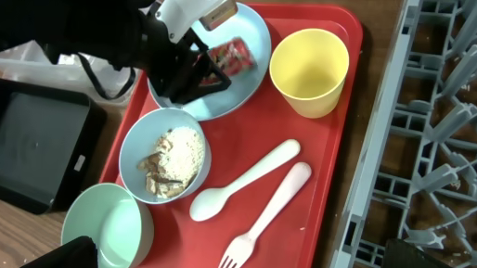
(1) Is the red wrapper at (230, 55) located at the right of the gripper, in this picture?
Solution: No.
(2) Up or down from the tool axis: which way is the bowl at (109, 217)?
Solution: Down.
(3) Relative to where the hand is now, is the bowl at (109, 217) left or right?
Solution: Left.
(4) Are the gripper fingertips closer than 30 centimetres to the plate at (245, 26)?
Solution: No.
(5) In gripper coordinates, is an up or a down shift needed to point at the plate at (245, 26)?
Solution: Up.
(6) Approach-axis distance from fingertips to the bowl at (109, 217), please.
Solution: Roughly 25.9 centimetres.
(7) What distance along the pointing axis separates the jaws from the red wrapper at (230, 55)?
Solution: Roughly 32.9 centimetres.
